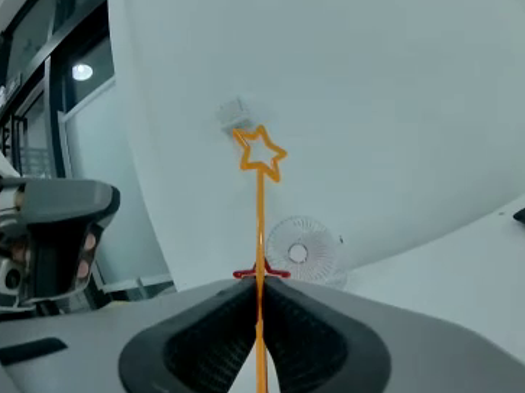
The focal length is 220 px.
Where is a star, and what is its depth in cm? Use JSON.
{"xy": [258, 135], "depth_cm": 60.9}
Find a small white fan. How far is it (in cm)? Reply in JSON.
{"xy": [302, 247], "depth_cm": 40.9}
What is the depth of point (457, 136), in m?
0.498
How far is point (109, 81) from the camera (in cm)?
115.3
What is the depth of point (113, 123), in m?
1.123
